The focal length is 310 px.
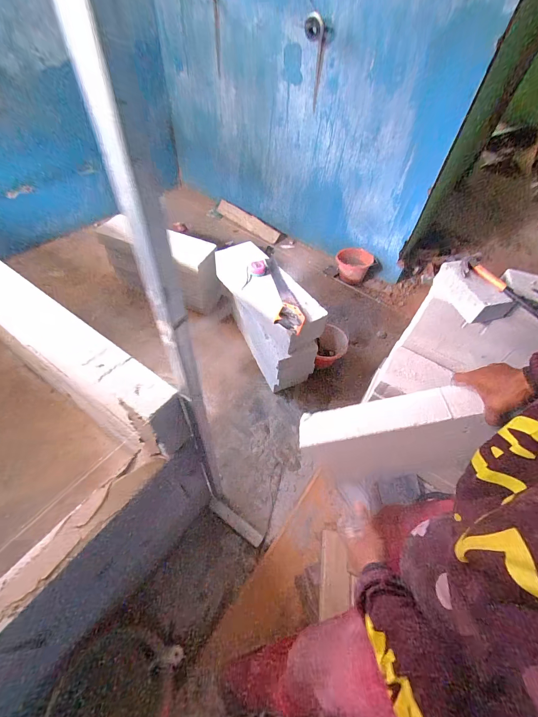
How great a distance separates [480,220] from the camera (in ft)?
6.871

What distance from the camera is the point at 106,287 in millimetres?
1812

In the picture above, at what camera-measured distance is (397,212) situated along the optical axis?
188.7cm

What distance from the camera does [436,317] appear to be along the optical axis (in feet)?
3.343

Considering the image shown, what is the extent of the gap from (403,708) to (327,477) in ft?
3.488

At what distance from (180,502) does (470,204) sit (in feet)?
8.061

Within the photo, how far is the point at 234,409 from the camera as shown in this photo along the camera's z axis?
158.1 centimetres

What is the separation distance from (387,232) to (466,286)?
1267 mm

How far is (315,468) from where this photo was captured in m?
1.385

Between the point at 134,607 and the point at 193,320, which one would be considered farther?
the point at 193,320

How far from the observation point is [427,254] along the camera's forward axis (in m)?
2.131

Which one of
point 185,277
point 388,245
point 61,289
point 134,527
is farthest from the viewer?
point 388,245

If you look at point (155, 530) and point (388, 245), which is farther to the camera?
point (388, 245)

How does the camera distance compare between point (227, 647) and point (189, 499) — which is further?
point (189, 499)

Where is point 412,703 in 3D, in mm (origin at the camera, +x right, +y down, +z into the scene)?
(136, 322, 282)

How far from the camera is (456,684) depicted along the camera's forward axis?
0.924ft

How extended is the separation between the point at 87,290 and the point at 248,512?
1571mm

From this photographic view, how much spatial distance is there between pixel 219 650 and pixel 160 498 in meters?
0.489

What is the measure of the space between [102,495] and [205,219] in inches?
76.10

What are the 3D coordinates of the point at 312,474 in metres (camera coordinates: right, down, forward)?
(0.200, 0.517, 1.365)

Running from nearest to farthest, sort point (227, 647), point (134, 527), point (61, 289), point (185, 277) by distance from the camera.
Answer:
point (227, 647) < point (134, 527) < point (185, 277) < point (61, 289)

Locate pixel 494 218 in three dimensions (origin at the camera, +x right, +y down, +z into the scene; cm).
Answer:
(162.4, -100.9, 208.2)

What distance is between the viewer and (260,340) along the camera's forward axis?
1.388 metres
